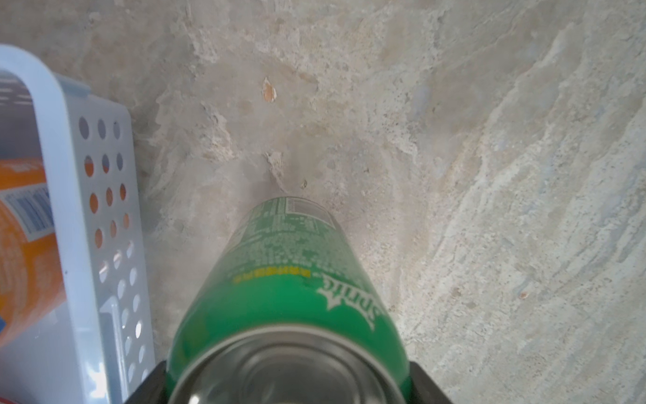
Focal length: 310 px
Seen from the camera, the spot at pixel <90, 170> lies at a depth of 0.11 meters.
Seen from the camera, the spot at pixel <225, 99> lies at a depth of 0.18 meters.
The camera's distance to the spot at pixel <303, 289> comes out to 0.07 meters.
